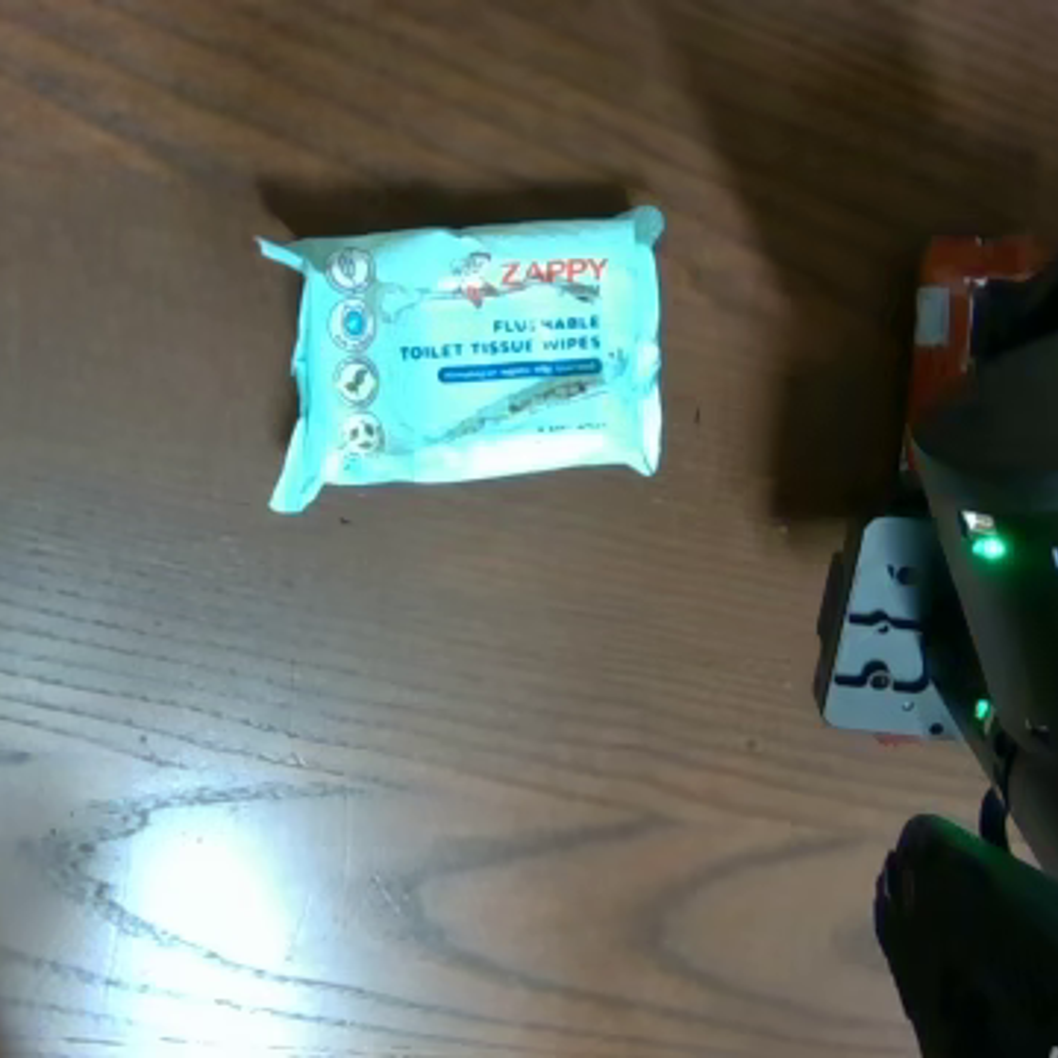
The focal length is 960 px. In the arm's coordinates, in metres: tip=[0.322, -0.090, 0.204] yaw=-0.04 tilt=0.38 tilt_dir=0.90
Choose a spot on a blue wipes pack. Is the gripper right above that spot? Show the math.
Blue wipes pack: pixel (477, 365)
Where the gripper would land: (260, 539)
Error right in the picture ≈ 0.060 m
Error up in the picture ≈ 0.054 m
Picture right, in the arm's axes = (cos(yaw), sin(yaw)) = (cos(-0.04), sin(-0.04)) = (0.999, -0.040)
Picture up, in the arm's axes = (-sin(yaw), cos(yaw)) = (0.040, 0.999)
Move = error right · picture right + error up · picture up = 0.060 · (0.999, -0.040) + 0.054 · (0.040, 0.999) = (0.062, 0.052) m
New position = tip + move = (0.322, -0.090) + (0.062, 0.052) = (0.384, -0.038) m
Distance to move = √(0.062² + 0.052²) = 0.081 m
Lined up (within 0.02 m)? 0.081 ≥ 0.02, so no
